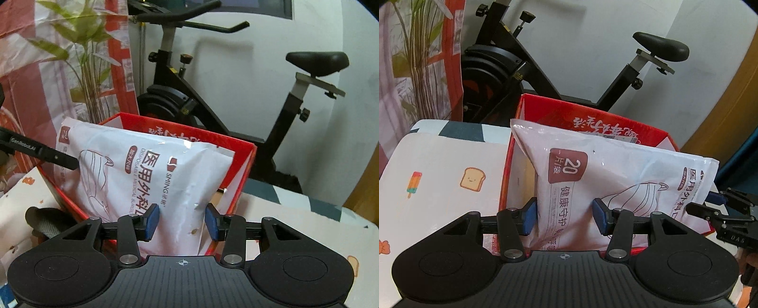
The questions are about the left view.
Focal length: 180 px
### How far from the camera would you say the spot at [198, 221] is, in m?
0.138 meters.

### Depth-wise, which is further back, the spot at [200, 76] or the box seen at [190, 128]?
The spot at [200, 76].

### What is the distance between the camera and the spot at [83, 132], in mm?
207 millimeters.

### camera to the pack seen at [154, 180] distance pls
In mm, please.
154 millimeters.

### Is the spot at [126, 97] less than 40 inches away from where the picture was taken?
Yep.

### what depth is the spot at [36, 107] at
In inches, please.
14.6 inches.

